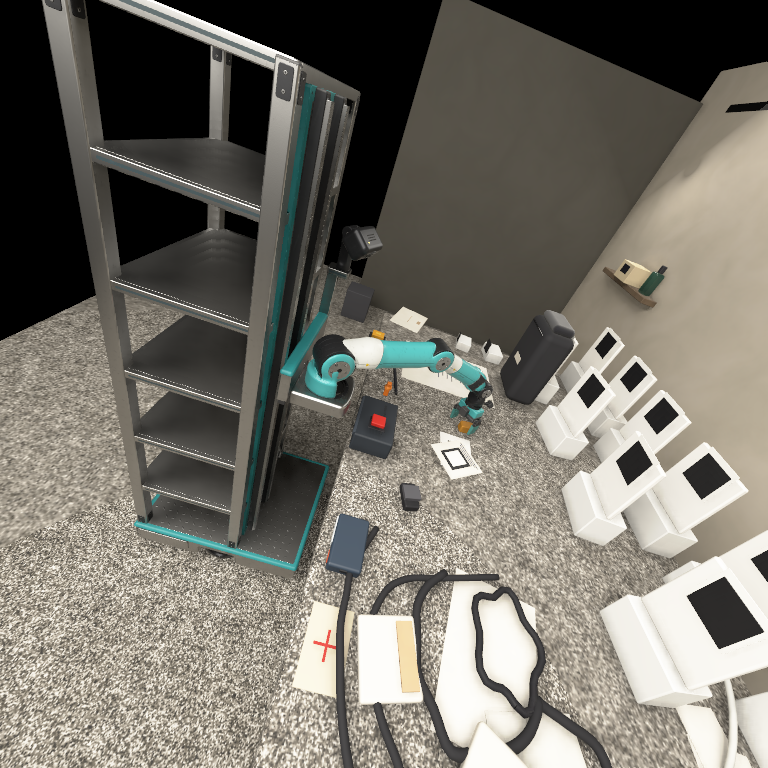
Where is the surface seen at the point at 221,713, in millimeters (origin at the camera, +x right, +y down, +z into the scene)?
(-529, 1073, 1158)

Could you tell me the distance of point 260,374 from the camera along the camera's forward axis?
0.90 m

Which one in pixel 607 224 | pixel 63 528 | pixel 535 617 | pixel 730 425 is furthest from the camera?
pixel 607 224

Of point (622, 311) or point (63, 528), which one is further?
point (622, 311)

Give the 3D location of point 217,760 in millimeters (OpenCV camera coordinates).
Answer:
(-506, 1143, 1080)

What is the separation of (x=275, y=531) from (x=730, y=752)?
58.05 inches

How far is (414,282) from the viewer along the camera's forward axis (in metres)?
3.65

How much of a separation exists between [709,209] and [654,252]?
391 mm

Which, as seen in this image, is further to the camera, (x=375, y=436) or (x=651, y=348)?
(x=651, y=348)

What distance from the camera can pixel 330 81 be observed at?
0.70 meters

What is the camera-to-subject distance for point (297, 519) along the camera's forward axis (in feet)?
5.23

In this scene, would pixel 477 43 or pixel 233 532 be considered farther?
pixel 477 43

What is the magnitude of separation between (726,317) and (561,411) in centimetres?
118.8

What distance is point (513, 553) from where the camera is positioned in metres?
1.11

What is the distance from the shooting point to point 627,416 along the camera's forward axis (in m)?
2.36

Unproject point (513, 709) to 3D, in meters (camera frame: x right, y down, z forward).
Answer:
(0.289, 0.727, 0.794)

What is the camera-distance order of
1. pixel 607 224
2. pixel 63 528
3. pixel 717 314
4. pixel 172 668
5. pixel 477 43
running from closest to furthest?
pixel 172 668
pixel 63 528
pixel 717 314
pixel 477 43
pixel 607 224

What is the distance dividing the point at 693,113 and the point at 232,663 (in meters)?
4.38

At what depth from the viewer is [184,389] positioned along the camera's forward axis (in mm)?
959

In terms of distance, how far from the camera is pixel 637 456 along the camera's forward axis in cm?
114.7

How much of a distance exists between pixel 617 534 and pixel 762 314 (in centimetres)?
147.1

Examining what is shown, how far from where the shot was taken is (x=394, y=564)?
3.175 ft

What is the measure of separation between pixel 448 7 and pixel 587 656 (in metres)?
3.71
